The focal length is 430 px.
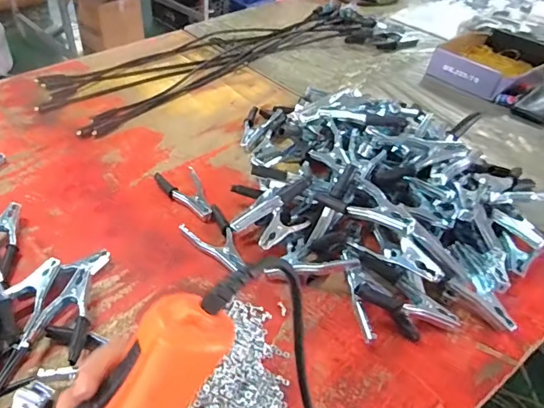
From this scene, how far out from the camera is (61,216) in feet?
2.411

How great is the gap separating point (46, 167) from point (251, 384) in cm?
60.9

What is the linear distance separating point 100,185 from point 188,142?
22.4 centimetres

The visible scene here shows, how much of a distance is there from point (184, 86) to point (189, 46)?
24.2 cm

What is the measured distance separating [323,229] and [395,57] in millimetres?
829

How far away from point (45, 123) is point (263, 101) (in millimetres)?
552

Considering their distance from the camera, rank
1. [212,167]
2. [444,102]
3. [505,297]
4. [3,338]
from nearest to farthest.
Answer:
[3,338] → [505,297] → [212,167] → [444,102]

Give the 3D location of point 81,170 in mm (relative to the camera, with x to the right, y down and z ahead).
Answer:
(-398, -71, 833)

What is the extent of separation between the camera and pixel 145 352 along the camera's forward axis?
20.1cm

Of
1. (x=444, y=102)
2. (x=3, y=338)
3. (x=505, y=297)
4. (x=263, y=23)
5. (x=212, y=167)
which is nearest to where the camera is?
(x=3, y=338)

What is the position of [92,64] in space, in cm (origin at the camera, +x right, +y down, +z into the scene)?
(-52.6, -40.8, 116.5)

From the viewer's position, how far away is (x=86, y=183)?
2.640ft

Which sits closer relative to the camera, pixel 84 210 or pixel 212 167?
pixel 84 210

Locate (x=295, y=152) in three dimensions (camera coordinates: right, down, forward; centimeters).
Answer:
(3.9, -10.1, 86.0)

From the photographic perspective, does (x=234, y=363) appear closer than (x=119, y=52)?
Yes

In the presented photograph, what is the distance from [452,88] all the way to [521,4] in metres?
0.685

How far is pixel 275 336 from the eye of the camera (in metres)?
0.612

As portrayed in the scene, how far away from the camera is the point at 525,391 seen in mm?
1463

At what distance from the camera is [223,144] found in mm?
947

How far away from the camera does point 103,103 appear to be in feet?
3.370

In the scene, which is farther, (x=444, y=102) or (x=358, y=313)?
(x=444, y=102)

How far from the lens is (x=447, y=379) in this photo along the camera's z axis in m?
0.604

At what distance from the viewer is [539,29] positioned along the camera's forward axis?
1.398 m
